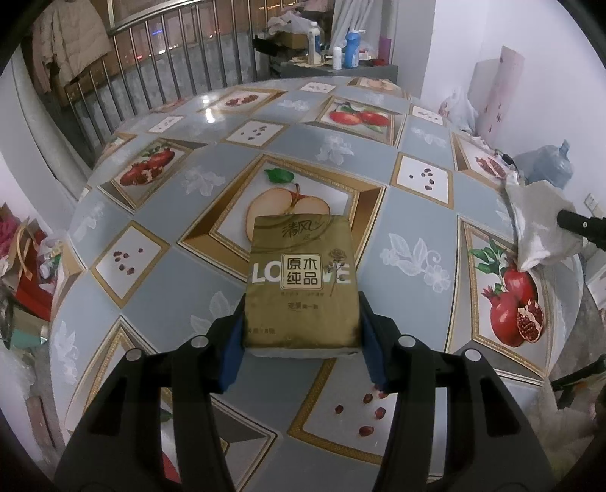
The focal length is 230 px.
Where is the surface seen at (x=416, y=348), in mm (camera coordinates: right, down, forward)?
(40, 38, 69)

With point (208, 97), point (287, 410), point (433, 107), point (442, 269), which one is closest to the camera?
point (287, 410)

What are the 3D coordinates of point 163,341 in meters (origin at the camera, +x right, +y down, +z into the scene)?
(-0.092, 0.066, 0.121)

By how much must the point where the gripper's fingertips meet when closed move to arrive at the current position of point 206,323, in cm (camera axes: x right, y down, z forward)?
(-6.2, 1.8, 0.0)

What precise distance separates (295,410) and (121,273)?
16.8cm

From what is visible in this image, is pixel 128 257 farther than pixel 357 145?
No

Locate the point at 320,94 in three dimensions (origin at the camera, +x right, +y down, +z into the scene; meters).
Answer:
(0.028, -0.257, 0.352)

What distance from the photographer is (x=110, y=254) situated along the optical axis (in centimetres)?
15.9

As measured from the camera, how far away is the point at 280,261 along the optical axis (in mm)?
111

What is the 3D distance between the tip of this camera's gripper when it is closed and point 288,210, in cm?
8.2

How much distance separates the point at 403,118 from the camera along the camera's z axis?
301 millimetres

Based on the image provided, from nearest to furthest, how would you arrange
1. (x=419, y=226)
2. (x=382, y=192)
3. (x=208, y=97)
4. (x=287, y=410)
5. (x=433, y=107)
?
1. (x=287, y=410)
2. (x=419, y=226)
3. (x=382, y=192)
4. (x=208, y=97)
5. (x=433, y=107)

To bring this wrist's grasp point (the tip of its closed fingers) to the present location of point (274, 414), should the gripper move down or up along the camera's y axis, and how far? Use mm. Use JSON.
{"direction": "down", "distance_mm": 60}

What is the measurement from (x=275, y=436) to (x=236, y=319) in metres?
0.073

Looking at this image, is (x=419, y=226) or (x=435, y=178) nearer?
(x=419, y=226)

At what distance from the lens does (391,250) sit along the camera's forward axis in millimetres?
162

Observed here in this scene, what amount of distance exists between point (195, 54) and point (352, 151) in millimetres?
2194

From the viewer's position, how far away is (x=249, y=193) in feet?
0.656

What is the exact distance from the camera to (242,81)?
1.810 m

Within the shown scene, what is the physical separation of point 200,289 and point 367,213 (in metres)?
0.139

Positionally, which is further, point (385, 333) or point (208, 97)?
point (208, 97)

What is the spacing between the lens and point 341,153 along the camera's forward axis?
0.774ft

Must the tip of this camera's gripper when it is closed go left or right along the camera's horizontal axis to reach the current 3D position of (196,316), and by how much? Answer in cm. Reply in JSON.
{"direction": "left", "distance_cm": 7.0}

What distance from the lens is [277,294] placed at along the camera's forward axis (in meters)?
0.101

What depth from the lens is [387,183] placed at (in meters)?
0.206

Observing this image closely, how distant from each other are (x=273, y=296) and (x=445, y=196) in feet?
0.637

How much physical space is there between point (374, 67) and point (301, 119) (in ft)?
3.051
